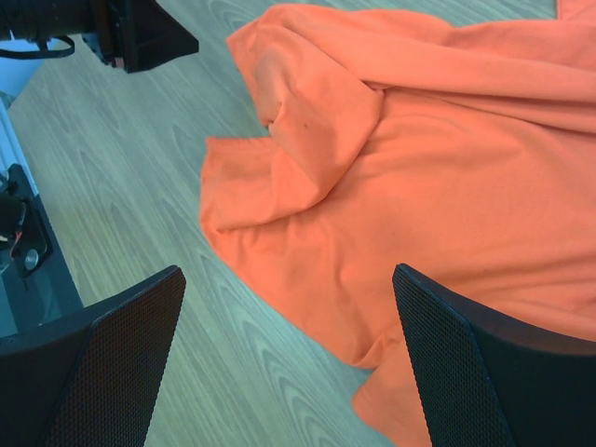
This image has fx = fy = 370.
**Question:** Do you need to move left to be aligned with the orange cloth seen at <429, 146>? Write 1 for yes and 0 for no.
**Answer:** 0

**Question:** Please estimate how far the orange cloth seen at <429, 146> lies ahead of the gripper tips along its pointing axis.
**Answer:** 0.180 m

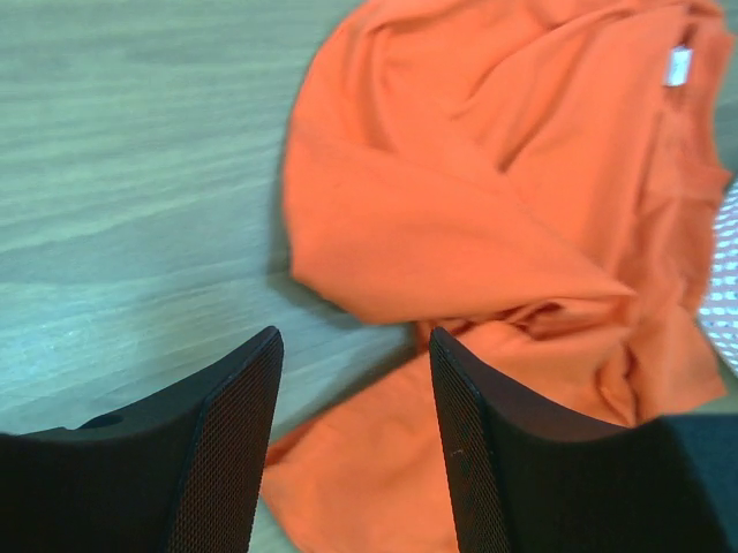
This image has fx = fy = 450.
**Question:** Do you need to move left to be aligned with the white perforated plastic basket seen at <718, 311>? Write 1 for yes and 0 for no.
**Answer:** 0

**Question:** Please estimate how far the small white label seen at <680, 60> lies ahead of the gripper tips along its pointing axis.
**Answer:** 0.283 m

